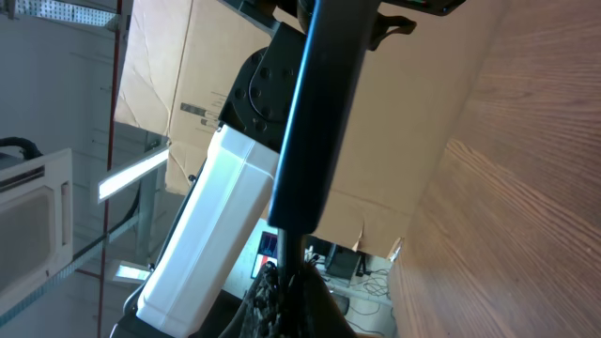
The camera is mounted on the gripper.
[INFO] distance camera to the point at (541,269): 0.36 meters
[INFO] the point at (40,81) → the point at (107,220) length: 1.65 meters
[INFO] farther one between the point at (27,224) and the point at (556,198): the point at (27,224)
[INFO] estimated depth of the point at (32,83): 2.44 meters
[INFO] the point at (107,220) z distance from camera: 3.49 meters
